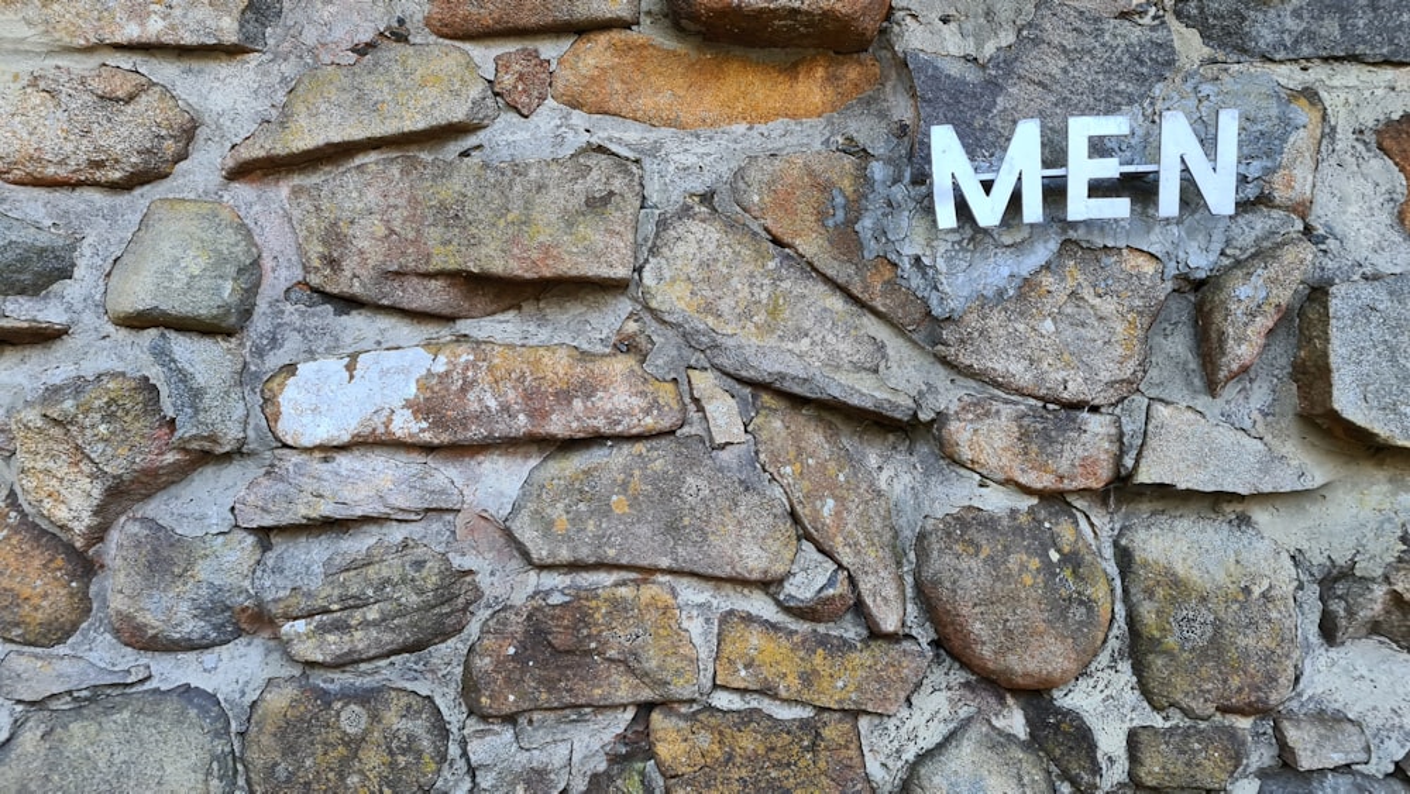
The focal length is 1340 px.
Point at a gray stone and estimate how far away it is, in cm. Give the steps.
Pixel: (653, 509)
Edges: (520, 498), (791, 523)
Apparent size = √((791 − 520)² + (523 − 498)²) = 272 px
Actual size ≈ 25.0 cm
Depth = focal length × actual size ÷ apparent size = 1340 × 25.0 ÷ 272 = 123.2 cm
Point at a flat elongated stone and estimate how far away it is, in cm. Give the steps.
Pixel: (467, 397)
Edges: (267, 399), (678, 394)
Apparent size = √((678 − 267)² + (399 − 394)²) = 411 px
Actual size ≈ 37.8 cm
Depth = focal length × actual size ÷ apparent size = 1340 × 37.8 ÷ 411 = 123.2 cm
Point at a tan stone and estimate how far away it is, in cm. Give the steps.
Pixel: (702, 82)
Edges: (556, 76), (877, 85)
Apparent size = √((877 − 556)² + (85 − 76)²) = 321 px
Actual size ≈ 30.8 cm
Depth = focal length × actual size ÷ apparent size = 1340 × 30.8 ÷ 321 = 128.6 cm
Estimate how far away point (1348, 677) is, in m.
1.28
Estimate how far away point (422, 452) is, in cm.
124.2
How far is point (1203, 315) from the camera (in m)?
1.27
